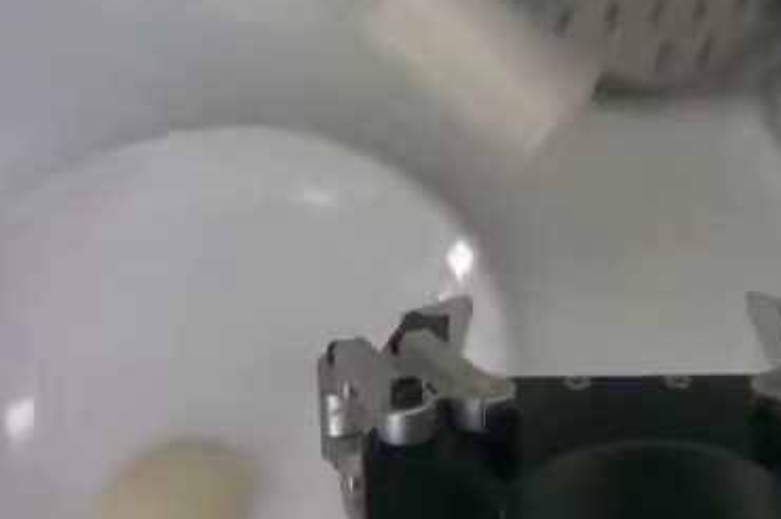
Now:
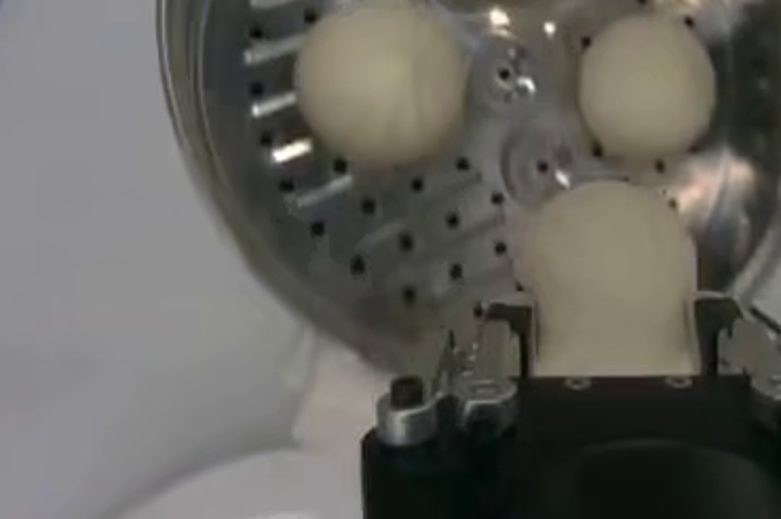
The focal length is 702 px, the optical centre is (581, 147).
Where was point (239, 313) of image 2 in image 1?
[306, 4]
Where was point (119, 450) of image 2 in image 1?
[161, 97]
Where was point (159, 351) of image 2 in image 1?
[220, 14]
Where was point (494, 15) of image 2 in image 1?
out of view
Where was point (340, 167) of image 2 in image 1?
out of view
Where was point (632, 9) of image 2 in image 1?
out of view
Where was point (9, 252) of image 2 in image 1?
out of view
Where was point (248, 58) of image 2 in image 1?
out of view
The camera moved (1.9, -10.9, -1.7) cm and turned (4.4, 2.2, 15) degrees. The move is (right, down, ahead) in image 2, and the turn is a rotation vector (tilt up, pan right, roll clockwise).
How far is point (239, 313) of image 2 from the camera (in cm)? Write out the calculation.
In image 1: (306, 4)
Lens distortion: small
Corrected for the turn = (306, 4) rotated by (-4.4, -2.2, -15) degrees = (256, 137)
Disparity in y = 137 - 313 = -176 px
Pixels from centre = 137 - 147 = -10 px
Depth = (focal length * move down - pixels from centre * move ahead) / disparity = (702 * (-10.9) - (-10) * (-1.7)) / (-176) = (-7651.8 - 17) / (-176) = -7668.8 / (-176) = 43.6 cm
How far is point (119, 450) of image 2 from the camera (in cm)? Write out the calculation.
In image 1: (161, 97)
Lens distortion: small
Corrected for the turn = (161, 97) rotated by (-4.4, -2.2, -15) degrees = (131, 267)
Disparity in y = 267 - 450 = -183 px
Pixels from centre = 267 - 147 = 120 px
Depth = (focal length * move down - pixels from centre * move ahead) / disparity = (702 * (-10.9) - 120 * (-1.7)) / (-183) = (-7651.8 - (-204)) / (-183) = -7447.8 / (-183) = 40.7 cm
